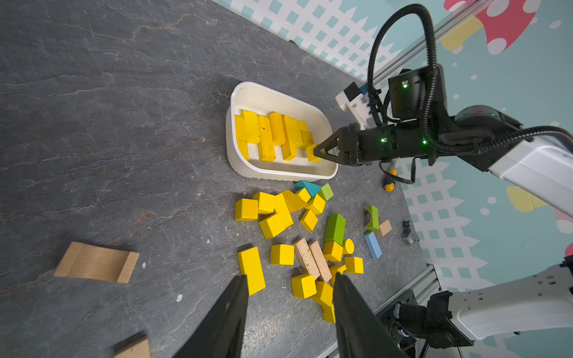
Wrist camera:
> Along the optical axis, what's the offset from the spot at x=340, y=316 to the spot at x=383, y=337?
Close to -23 millimeters.
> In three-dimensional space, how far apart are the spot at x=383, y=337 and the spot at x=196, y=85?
That's roughly 415 millimeters.
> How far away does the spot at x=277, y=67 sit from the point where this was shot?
Depth: 523 millimeters.
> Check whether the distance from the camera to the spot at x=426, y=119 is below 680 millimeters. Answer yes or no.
Yes.
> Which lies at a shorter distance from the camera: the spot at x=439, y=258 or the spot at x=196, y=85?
The spot at x=196, y=85 sits closer.
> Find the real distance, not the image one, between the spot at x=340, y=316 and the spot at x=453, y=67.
Around 897 millimeters.
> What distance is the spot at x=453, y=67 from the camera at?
680 millimeters or so.
